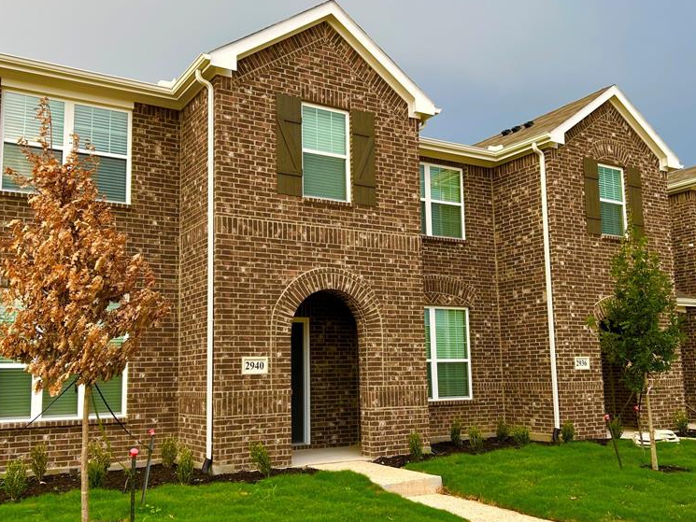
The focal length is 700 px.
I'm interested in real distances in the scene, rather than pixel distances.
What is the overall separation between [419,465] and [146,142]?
758 cm

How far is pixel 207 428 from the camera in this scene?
11.0 meters

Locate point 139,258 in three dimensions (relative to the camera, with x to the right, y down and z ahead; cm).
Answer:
(-236, -3, 792)

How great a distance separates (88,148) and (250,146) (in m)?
3.95

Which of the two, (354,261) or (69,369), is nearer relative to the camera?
(69,369)

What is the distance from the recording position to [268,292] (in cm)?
1188

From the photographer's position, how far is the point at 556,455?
42.4 feet

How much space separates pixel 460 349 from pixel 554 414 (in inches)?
96.6

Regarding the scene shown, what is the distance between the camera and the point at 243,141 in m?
12.0

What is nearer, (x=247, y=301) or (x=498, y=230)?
(x=247, y=301)

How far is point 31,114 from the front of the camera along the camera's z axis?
11.8m

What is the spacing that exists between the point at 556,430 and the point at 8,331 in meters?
11.5

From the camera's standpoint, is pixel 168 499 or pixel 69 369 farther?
pixel 168 499

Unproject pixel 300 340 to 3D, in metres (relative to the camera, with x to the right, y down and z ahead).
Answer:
(-0.98, 1.64, 14.41)

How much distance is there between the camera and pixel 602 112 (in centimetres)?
1724

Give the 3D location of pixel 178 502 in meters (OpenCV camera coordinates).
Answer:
(-2.16, 3.08, 8.85)

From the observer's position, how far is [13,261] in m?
7.58

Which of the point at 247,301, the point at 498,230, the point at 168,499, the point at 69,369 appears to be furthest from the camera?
the point at 498,230

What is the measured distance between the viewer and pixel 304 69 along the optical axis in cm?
1297

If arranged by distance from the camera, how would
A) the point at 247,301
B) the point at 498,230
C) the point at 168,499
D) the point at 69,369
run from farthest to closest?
the point at 498,230, the point at 247,301, the point at 168,499, the point at 69,369

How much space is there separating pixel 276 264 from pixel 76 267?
4.94 meters

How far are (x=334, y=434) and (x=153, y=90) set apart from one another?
756 cm

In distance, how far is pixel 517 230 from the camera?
54.1 feet
